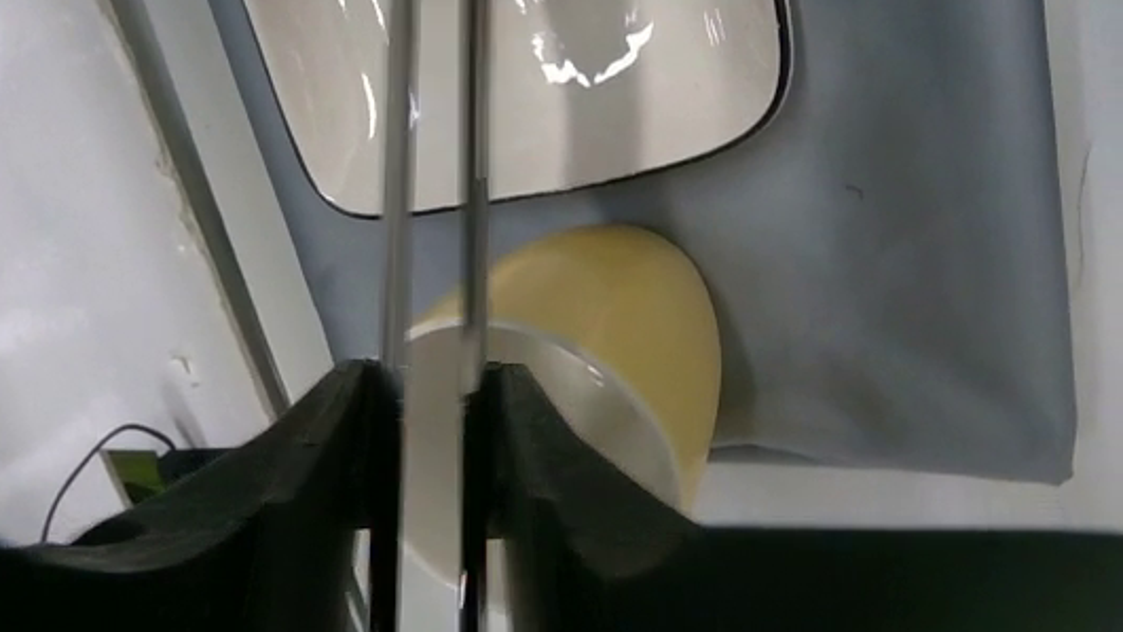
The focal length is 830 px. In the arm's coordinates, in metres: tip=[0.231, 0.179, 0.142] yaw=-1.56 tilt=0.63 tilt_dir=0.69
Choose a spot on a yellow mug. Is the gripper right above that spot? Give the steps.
Yellow mug: at (603, 309)
Going straight down, the gripper lands at: (504, 307)
Gap right in the picture: about 0.017 m
Gap up in the picture: about -0.004 m
Picture right, in the arm's axes = (cos(yaw), sin(yaw)) = (cos(-1.56), sin(-1.56)) = (0.011, -1.000)
Picture up, in the arm's axes = (-sin(yaw), cos(yaw)) = (1.000, 0.011)
Move = gap right * picture right + gap up * picture up = 0.017 * (0.011, -1.000) + (-0.004) * (1.000, 0.011) = (-0.004, -0.017) m
New position = tip + move = (0.231, 0.179) + (-0.004, -0.017) = (0.227, 0.162) m
Length of the move = sqrt((-0.004)^2 + (-0.017)^2) = 0.017 m
Lined up (within 0.02 m)? 0.017 < 0.02, so yes
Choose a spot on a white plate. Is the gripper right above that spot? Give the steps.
White plate: at (637, 13)
Going straight down, the gripper lands at: (504, 307)
Gap right in the picture: about 0.005 m
Gap up in the picture: about 0.054 m
Picture right, in the arm's axes = (cos(yaw), sin(yaw)) = (cos(-1.56), sin(-1.56)) = (0.011, -1.000)
Picture up, in the arm's axes = (-sin(yaw), cos(yaw)) = (1.000, 0.011)
Move = gap right * picture right + gap up * picture up = 0.005 * (0.011, -1.000) + 0.054 * (1.000, 0.011) = (0.054, -0.004) m
New position = tip + move = (0.231, 0.179) + (0.054, -0.004) = (0.285, 0.175) m
Length of the move = sqrt(0.054^2 + (-0.004)^2) = 0.054 m
Lined up (within 0.02 m)? 0.054 >= 0.02, so no
